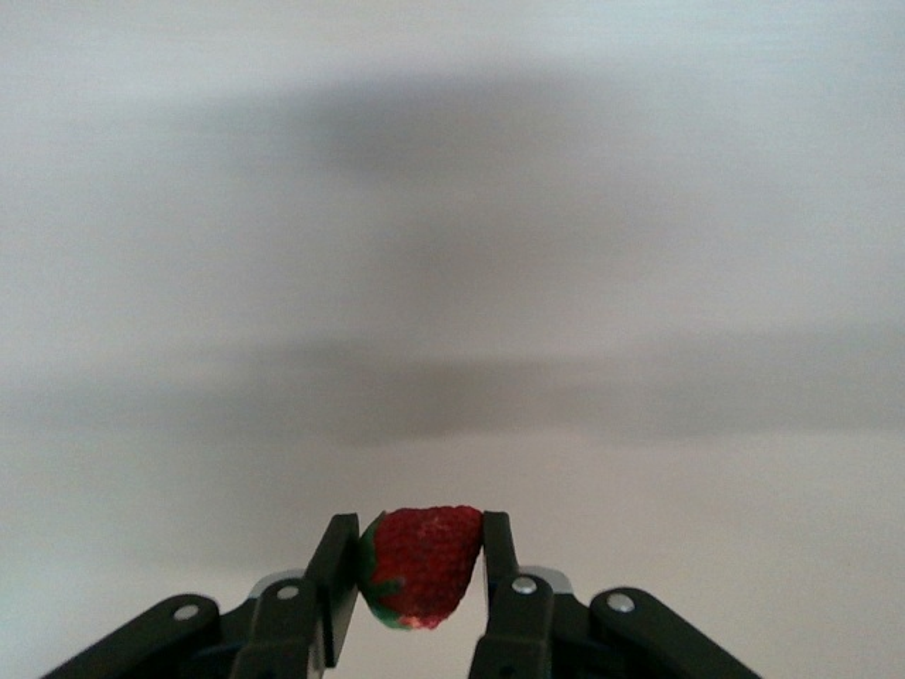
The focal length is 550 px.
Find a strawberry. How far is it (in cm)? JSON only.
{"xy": [419, 552], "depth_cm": 13.3}
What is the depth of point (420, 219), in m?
0.197
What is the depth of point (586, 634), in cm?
10.7
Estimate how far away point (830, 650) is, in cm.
25.7
